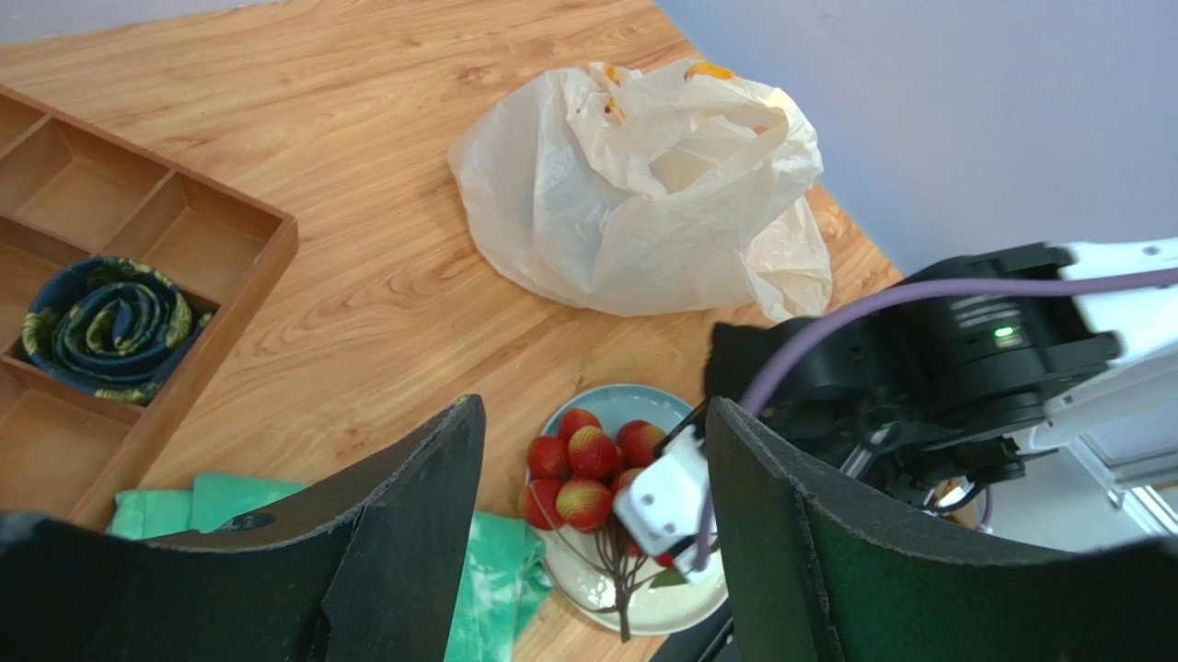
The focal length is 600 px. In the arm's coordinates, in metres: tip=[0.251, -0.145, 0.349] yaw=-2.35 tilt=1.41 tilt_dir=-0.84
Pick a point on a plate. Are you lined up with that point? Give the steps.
Plate: at (668, 608)
Spot straight below the gripper: (427, 584)
Offset right in the picture ≈ 0.191 m
Offset up in the picture ≈ -0.008 m
Picture right, in the arm's axes = (cos(yaw), sin(yaw)) = (cos(-2.35), sin(-2.35)) = (-0.703, -0.711)
Picture up, in the arm's axes = (-sin(yaw), cos(yaw)) = (0.711, -0.703)
Move = offset right * picture right + offset up * picture up = 0.191 * (-0.703, -0.711) + (-0.008) * (0.711, -0.703) = (-0.140, -0.130) m
Target = tip + move = (0.251, -0.145) + (-0.140, -0.130) = (0.111, -0.275) m
Length of the move = sqrt((-0.140)^2 + (-0.130)^2) = 0.191 m
Lined up (within 0.02 m)? 0.191 >= 0.02, so no
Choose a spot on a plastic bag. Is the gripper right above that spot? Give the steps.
Plastic bag: at (636, 173)
Spot straight below the gripper: (427, 584)
Offset right in the picture ≈ 0.074 m
Offset up in the picture ≈ 0.228 m
Picture right, in the arm's axes = (cos(yaw), sin(yaw)) = (cos(-2.35), sin(-2.35)) = (-0.703, -0.711)
Picture up, in the arm's axes = (-sin(yaw), cos(yaw)) = (0.711, -0.703)
Move = offset right * picture right + offset up * picture up = 0.074 * (-0.703, -0.711) + 0.228 * (0.711, -0.703) = (0.110, -0.213) m
Target = tip + move = (0.251, -0.145) + (0.110, -0.213) = (0.361, -0.358) m
Length of the move = sqrt(0.110^2 + (-0.213)^2) = 0.240 m
Lined up (within 0.02 m)? 0.240 >= 0.02, so no
